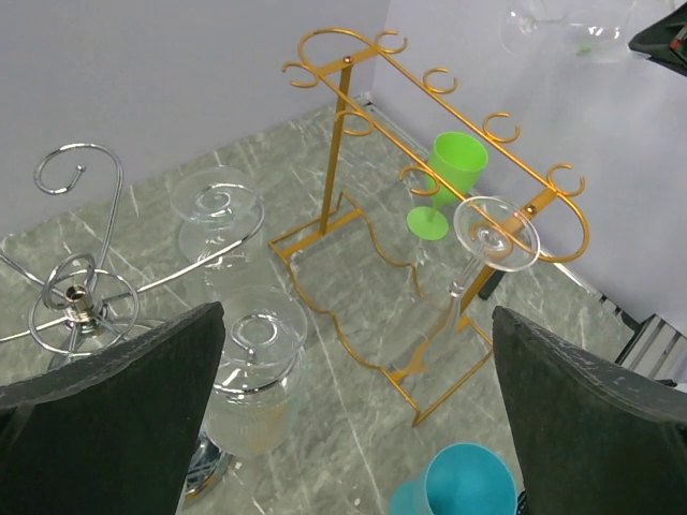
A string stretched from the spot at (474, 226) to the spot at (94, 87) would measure 53.0 centimetres.
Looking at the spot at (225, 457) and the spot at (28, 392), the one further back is the spot at (225, 457).
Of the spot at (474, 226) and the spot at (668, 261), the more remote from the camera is the spot at (668, 261).
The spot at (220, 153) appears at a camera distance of 81.8 centimetres.
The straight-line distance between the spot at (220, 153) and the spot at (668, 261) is 75.9 centimetres.
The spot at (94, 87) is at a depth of 61.1 centimetres.
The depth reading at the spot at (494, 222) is 35.4 centimetres.
